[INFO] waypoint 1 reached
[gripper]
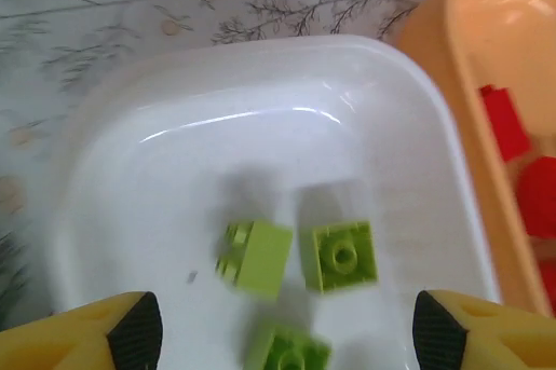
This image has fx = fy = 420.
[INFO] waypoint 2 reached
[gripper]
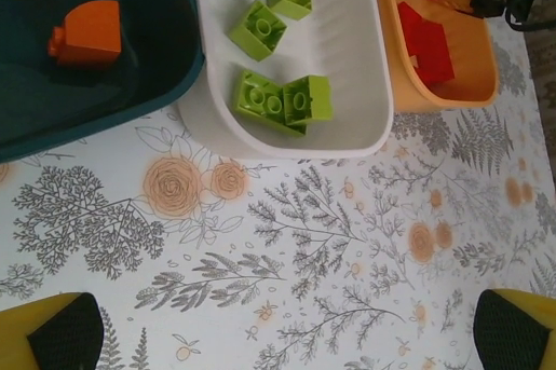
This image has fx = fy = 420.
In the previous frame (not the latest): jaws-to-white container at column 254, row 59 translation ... 1.2 cm to the left / 3.4 cm up / 9.8 cm forward
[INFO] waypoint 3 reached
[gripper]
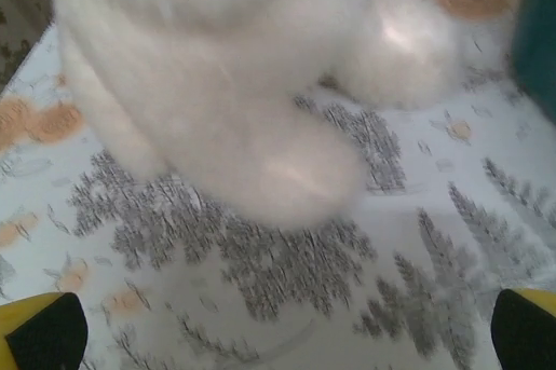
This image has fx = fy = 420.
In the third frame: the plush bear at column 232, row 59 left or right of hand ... left
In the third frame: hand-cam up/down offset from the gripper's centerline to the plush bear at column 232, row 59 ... 4.5 cm up
